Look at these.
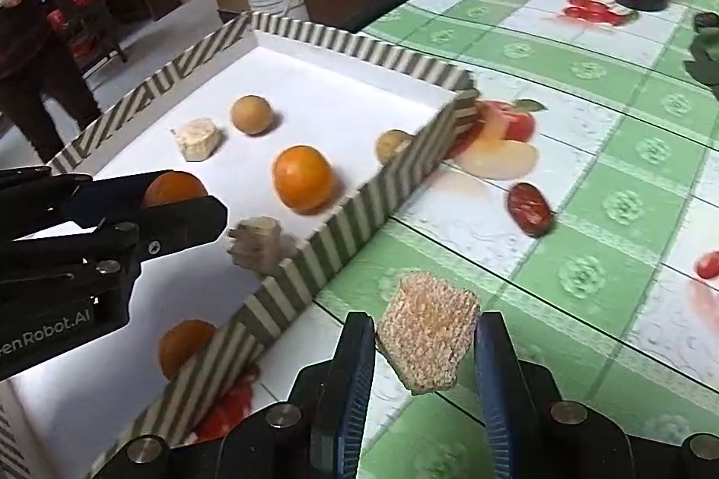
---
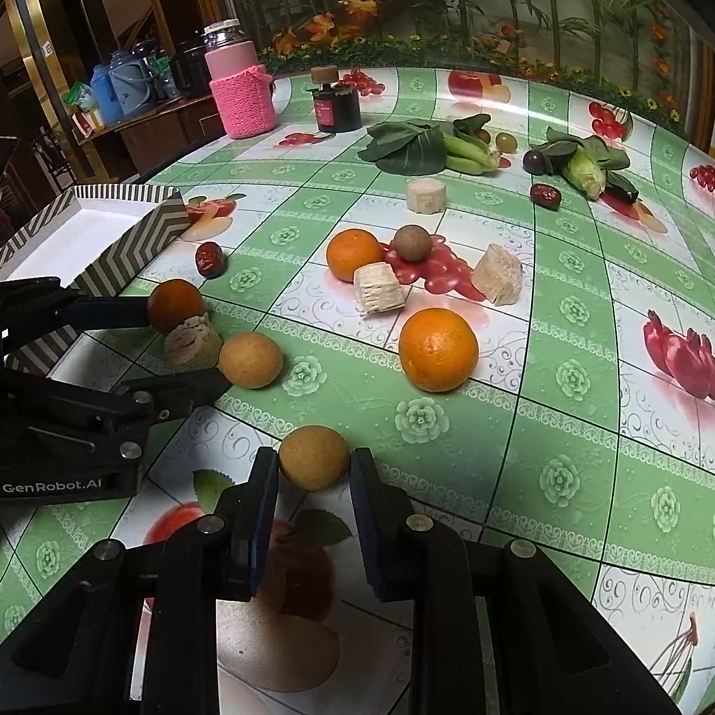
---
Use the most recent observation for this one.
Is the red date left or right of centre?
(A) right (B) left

B

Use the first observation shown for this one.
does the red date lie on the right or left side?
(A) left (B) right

B

